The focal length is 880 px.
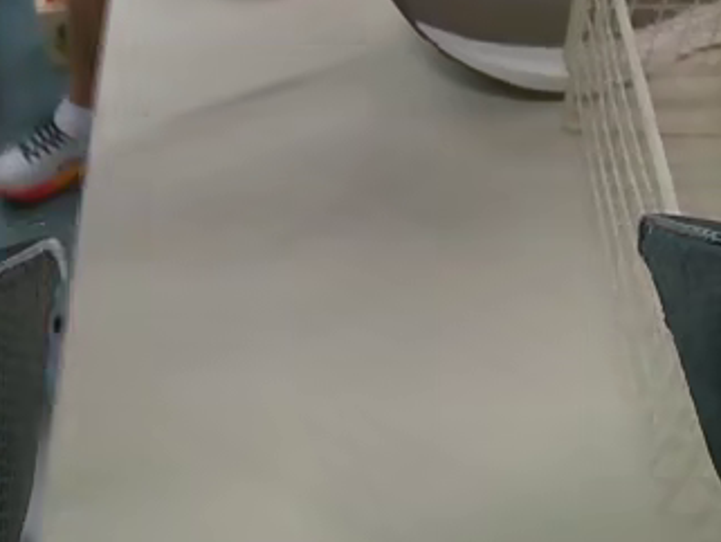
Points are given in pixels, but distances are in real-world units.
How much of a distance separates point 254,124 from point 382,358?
145mm

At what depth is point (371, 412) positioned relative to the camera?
318mm

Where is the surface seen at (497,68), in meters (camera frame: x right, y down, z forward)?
(0.062, -0.092, 0.399)

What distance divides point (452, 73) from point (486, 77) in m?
0.017

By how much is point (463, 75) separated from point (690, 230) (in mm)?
354

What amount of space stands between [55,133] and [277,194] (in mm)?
1060

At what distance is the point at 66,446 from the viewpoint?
0.309m

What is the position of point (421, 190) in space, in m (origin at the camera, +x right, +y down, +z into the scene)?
(0.026, -0.036, 0.387)

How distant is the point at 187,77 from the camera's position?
44.2 centimetres

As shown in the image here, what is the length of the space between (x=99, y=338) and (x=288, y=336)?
0.074 meters

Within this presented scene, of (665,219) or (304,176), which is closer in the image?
(665,219)

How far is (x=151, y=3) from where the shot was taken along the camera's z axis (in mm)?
484

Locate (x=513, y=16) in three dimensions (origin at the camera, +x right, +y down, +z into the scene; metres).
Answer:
(0.067, -0.112, 0.387)

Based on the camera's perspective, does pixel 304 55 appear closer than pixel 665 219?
No

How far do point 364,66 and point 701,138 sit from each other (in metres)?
0.163

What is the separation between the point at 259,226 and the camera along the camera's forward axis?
1.234ft

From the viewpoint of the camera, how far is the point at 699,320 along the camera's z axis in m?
0.093

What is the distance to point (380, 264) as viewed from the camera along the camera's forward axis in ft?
1.186

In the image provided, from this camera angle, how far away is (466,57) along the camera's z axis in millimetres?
400

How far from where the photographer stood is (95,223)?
37.8 centimetres
